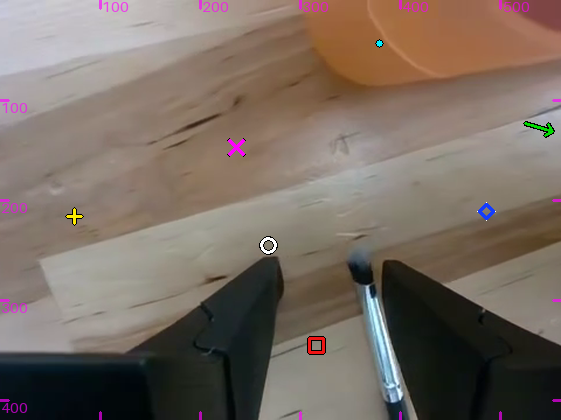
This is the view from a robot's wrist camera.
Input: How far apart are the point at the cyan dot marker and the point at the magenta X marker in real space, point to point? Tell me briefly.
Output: 1.6 in or so.
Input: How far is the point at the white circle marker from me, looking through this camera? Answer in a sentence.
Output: Its depth is about 3.6 in.
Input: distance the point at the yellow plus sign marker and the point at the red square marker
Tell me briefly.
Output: approx 2.6 in
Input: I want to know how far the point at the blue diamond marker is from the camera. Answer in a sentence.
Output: It's 3.8 in away.
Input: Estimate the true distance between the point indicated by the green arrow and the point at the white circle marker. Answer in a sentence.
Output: It's about 3.1 in.
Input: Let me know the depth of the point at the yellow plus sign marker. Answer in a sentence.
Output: That's 3.3 in.
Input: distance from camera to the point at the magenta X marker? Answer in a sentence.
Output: That's 3.4 in.
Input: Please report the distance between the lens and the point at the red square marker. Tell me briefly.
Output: 3.8 in or so.
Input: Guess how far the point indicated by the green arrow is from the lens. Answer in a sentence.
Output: The point indicated by the green arrow sits about 3.7 in away.
